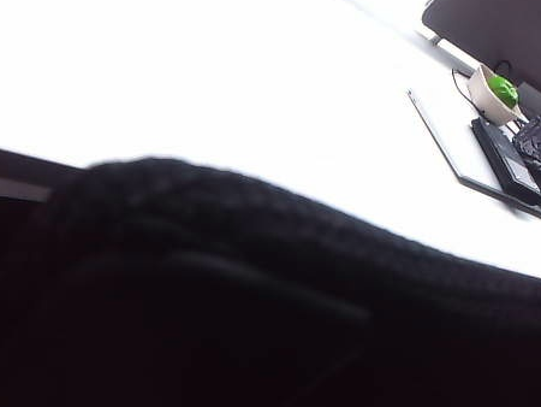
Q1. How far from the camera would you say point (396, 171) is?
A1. 70.4 centimetres.

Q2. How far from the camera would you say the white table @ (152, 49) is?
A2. 52.7 centimetres.

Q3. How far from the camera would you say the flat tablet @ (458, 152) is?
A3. 90.1 centimetres.

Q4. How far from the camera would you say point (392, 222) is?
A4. 60.6 centimetres.

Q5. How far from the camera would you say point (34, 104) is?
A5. 39.0 centimetres.

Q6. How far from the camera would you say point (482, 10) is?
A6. 133.2 centimetres.

